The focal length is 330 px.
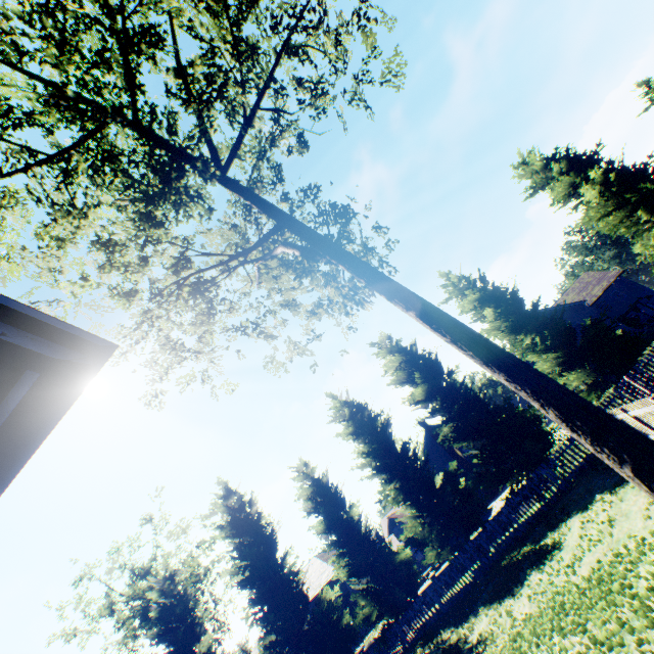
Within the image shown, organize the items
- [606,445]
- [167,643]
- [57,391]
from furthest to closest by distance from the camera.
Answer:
[167,643] > [606,445] > [57,391]

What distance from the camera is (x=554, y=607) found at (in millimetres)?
7184

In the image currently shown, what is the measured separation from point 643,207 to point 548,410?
63.2 ft

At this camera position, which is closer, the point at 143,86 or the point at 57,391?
the point at 57,391

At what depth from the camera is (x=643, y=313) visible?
43.5 meters

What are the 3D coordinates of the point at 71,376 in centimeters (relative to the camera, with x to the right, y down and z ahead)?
(-132, 25, 168)

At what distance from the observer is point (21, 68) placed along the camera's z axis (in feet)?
29.7

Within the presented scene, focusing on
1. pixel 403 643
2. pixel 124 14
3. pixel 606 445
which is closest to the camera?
pixel 606 445

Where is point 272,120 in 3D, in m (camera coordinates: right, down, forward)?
(-1.98, -7.51, 11.87)

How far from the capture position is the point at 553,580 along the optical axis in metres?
8.38

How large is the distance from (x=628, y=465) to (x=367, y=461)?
51.3ft

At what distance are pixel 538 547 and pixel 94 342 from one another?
14909mm

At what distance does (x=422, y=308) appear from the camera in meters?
7.81

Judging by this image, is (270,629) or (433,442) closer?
(270,629)

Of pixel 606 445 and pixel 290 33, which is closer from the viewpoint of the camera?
pixel 606 445

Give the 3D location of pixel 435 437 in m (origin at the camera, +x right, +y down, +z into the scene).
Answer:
(14.64, 14.92, 44.00)

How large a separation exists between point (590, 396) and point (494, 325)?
19.3 feet

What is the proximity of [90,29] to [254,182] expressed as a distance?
6269 millimetres

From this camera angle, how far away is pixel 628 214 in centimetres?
1873

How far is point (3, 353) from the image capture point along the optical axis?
147 cm

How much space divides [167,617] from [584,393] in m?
28.8

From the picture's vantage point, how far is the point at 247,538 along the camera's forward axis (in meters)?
21.5

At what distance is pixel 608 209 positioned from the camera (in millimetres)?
19203
